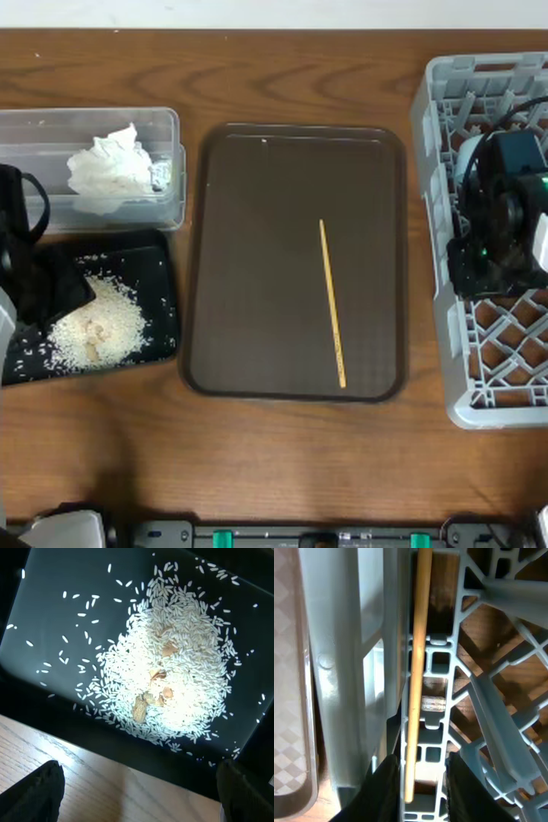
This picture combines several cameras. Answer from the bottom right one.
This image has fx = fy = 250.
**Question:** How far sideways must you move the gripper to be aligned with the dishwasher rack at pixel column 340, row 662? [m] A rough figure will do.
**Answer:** Left: 0.02 m.

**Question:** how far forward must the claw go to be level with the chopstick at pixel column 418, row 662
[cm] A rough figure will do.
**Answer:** Approx. 6 cm.

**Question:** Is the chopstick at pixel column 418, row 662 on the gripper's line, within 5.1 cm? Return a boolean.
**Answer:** True

